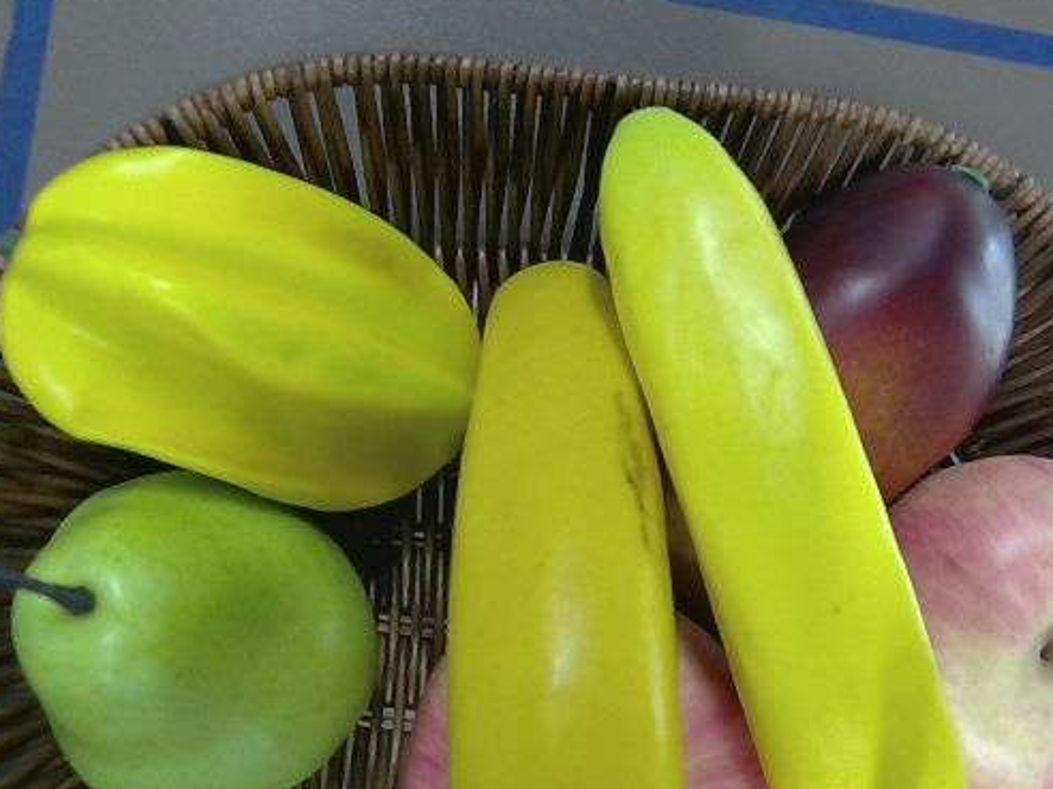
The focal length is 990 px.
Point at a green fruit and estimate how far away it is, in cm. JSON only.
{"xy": [212, 676], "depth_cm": 18.4}
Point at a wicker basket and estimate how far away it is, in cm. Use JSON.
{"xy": [474, 152], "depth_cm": 24.9}
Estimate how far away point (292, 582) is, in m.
0.203
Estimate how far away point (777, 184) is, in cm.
25.8
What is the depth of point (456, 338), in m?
0.221
